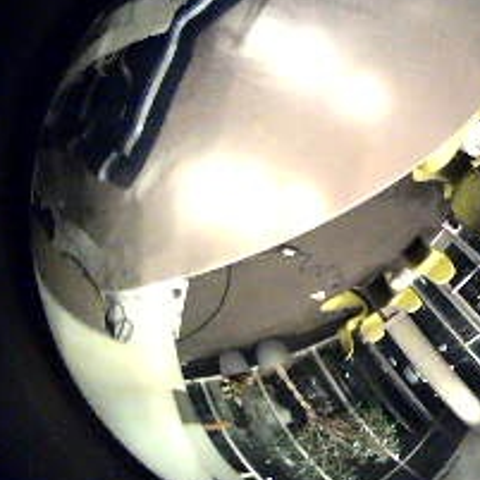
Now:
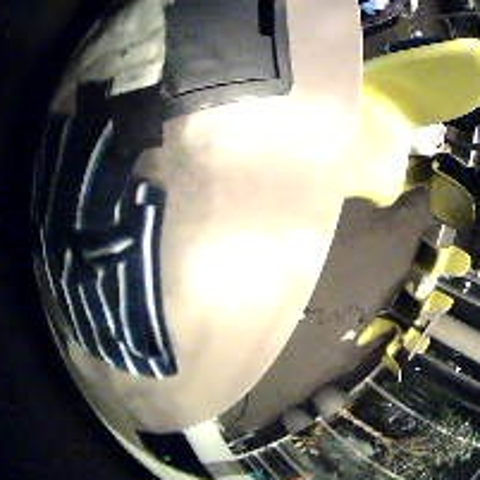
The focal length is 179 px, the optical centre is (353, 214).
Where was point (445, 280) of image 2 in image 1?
[420, 283]
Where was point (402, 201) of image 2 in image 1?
[420, 191]
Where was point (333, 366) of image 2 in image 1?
[289, 320]
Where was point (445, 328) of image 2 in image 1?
[402, 327]
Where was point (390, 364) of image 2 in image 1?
[344, 340]
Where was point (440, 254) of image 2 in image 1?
[430, 255]
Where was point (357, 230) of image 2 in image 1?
hidden
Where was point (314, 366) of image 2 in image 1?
[273, 313]
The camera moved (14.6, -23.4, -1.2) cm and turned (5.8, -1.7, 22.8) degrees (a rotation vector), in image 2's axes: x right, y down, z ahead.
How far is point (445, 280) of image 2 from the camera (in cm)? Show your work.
Match in image 1: (420, 283)
Lens distortion: too large to triangulate
Depth by eye ≈ 352.3 cm
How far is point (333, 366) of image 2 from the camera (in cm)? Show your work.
Match in image 1: (289, 320)
Lens distortion: too large to triangulate
Depth by eye ≈ 197.6 cm
